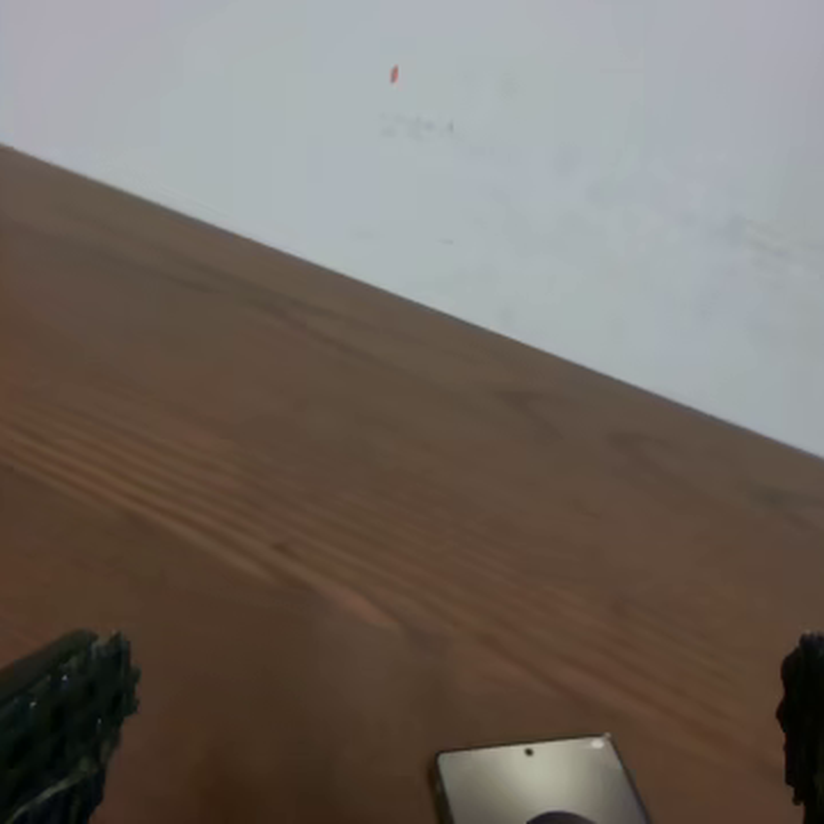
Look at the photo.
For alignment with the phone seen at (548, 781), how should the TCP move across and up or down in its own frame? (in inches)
1.3 inches to the right; 6.7 inches down.

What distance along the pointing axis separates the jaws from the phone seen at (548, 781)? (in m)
0.115 metres.

